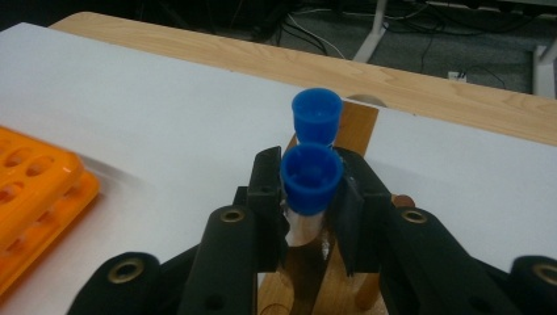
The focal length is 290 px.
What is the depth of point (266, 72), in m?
0.358
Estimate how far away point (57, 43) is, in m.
0.404
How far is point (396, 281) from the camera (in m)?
0.066
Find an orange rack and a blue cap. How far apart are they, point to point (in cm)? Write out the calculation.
Orange rack: pixel (49, 188), depth ≈ 17.9 cm
Blue cap: pixel (310, 164), depth ≈ 8.1 cm
Difference across the image ≈ 15.4 cm
Depth difference = 17.9 − 8.1 = 9.8 cm
Straight-line distance = √(difference across the image² + depth difference²) = √(15.4² + 9.8²) = 18.3 cm
